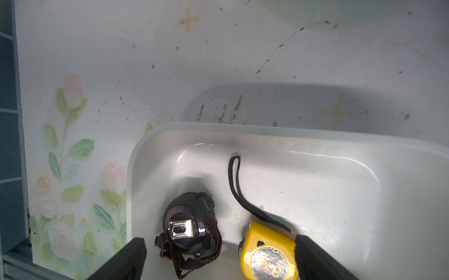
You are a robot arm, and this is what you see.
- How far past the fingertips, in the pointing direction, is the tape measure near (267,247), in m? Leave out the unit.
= 0.038
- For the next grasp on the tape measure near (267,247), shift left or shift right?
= right
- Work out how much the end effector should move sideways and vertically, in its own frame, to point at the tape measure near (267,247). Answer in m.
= 0.049 right, 0.066 down
